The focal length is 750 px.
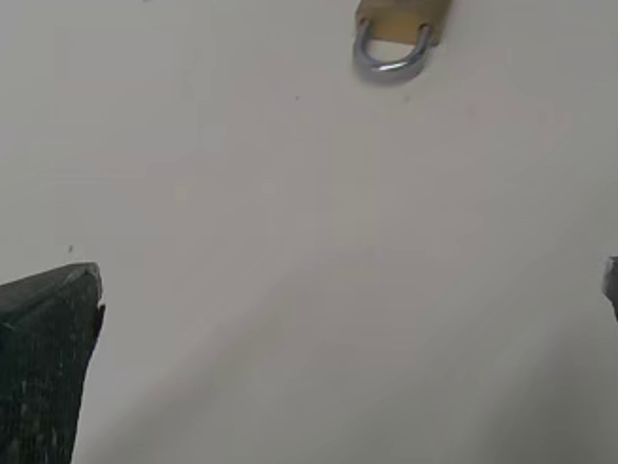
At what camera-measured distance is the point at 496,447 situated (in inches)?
5.45

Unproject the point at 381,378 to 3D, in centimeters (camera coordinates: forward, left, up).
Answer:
(15.4, -1.5, -3.0)

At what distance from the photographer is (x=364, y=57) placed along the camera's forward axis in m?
0.20

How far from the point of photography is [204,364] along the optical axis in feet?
0.53

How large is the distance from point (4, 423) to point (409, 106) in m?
0.15

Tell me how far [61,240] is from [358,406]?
8.8 centimetres

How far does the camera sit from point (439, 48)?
0.21m

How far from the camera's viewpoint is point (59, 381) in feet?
0.28

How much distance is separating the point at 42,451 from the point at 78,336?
0.02 m

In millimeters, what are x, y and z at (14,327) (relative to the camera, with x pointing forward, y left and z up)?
(74, 30, -10)

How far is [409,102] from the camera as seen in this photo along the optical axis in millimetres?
200

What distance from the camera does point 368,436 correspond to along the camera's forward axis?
0.484ft

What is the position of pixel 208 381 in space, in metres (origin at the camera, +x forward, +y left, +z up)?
(0.158, 0.021, -0.032)

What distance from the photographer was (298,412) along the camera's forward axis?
0.500ft

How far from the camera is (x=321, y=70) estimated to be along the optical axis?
0.21 m
